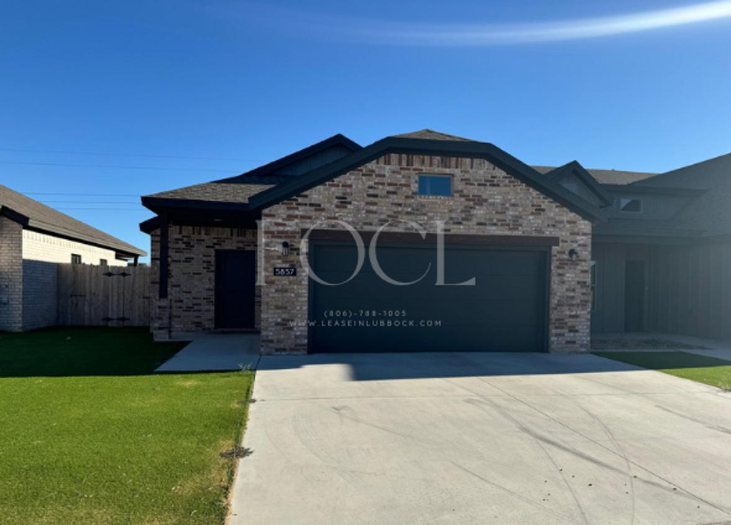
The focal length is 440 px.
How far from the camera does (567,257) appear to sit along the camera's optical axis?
10203 millimetres

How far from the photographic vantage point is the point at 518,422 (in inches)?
211

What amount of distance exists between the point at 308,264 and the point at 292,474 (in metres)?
5.79

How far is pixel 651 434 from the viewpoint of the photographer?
5.05 m

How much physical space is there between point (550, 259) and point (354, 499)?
8.20 meters

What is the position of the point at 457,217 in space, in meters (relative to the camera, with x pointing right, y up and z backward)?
(2.03, 1.00, -9.80)

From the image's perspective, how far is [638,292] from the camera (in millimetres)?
14852

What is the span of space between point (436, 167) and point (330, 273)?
3.28 m

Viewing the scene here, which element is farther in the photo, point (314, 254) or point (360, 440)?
point (314, 254)

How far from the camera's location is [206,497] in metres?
3.36

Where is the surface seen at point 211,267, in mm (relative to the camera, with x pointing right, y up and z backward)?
(-4503, -136, -12977)

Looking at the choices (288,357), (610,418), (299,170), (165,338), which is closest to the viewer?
(610,418)

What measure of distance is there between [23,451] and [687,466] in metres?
6.23

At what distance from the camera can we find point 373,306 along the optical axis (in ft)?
32.0

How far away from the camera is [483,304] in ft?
33.2

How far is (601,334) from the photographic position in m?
13.8

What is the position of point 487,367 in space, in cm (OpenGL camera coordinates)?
(234, -201, -850)

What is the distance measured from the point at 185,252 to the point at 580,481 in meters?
11.7

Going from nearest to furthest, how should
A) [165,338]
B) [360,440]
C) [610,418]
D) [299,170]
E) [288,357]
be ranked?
[360,440]
[610,418]
[288,357]
[165,338]
[299,170]

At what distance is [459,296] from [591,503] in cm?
667

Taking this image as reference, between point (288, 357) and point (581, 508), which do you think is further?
point (288, 357)

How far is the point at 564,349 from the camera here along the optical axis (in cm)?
1017

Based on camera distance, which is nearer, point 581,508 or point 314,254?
point 581,508
